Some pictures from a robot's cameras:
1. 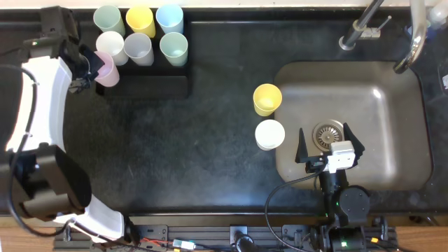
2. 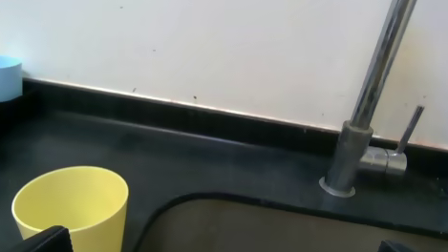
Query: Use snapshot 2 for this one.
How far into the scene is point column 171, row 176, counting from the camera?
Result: Approximately 39.1 centimeters
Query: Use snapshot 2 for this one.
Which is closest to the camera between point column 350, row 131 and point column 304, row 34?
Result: Point column 350, row 131
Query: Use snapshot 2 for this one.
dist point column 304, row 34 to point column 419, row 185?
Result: Approximately 26.9 centimeters
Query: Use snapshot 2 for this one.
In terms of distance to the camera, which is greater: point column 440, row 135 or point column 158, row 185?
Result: Point column 440, row 135
